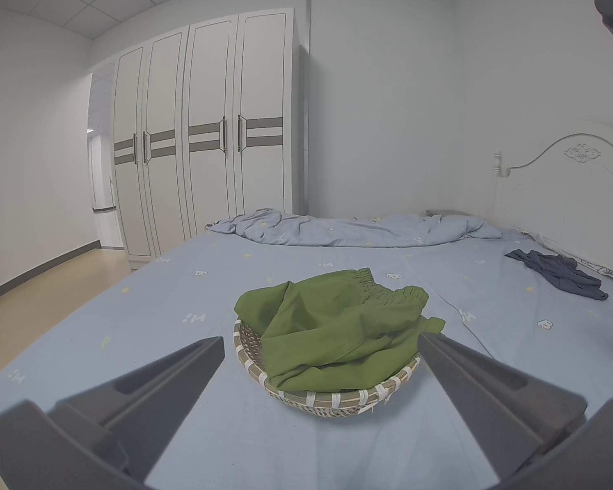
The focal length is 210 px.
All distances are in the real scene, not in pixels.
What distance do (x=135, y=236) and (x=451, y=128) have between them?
3048 mm

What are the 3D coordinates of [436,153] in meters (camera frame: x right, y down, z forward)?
(1.204, -0.851, 1.662)

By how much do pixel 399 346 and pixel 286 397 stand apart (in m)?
0.153

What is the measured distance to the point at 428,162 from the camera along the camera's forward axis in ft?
5.565

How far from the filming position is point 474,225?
38.27 inches

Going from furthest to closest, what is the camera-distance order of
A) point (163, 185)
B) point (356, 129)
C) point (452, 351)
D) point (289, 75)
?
point (356, 129)
point (163, 185)
point (289, 75)
point (452, 351)

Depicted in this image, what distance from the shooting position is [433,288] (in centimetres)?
52.9

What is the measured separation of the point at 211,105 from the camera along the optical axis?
1.210 meters

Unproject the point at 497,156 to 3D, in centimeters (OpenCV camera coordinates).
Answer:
(142.6, -65.7, 114.1)

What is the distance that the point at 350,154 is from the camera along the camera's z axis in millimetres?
1735

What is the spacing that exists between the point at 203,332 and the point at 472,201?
2129 mm

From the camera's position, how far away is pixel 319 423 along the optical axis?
0.224m

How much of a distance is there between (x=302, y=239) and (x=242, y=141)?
0.857m

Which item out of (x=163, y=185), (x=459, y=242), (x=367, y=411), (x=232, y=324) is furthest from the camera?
(x=163, y=185)

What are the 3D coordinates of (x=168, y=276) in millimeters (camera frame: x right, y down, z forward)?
(-453, 104, 624)

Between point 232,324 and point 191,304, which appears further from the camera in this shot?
point 191,304

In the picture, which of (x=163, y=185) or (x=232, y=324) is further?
(x=163, y=185)

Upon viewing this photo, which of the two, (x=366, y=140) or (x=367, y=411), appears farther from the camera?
(x=366, y=140)

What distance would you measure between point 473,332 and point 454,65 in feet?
7.959

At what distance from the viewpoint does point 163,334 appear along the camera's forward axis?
37.1 centimetres

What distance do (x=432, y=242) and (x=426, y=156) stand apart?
125.2cm

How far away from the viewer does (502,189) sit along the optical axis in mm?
1142

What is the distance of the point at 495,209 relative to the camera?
1.226 meters
